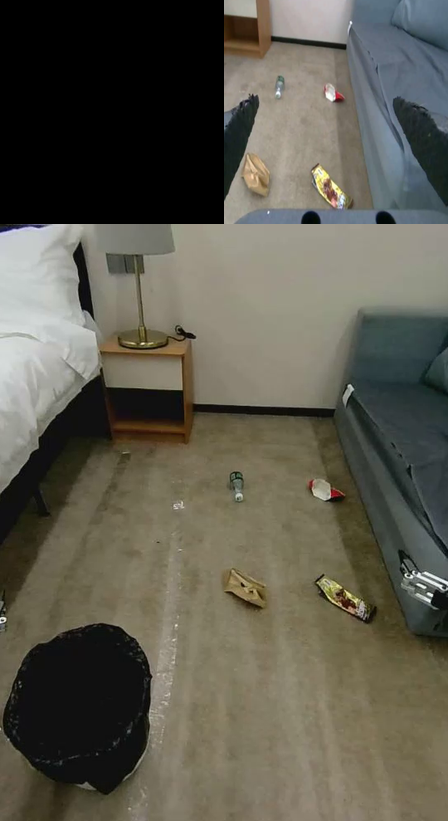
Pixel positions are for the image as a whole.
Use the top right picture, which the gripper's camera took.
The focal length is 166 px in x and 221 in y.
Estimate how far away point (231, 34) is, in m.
1.681
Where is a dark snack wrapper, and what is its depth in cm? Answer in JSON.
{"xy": [331, 187], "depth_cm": 72.4}
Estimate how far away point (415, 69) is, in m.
0.819
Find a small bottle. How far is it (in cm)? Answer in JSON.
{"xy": [279, 85], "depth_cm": 118.7}
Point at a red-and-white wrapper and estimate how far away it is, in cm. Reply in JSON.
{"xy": [333, 93], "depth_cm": 117.7}
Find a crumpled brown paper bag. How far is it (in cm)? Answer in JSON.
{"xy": [256, 174], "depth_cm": 67.0}
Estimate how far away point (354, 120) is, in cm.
107.0
